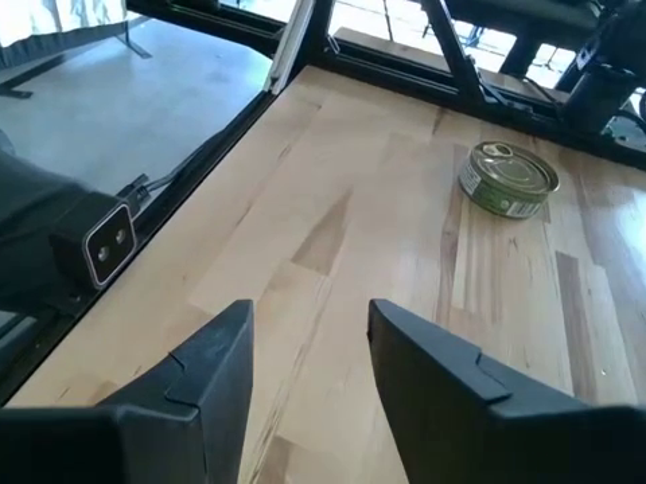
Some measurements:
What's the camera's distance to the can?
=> 15.9 inches
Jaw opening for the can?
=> 3.0 inches
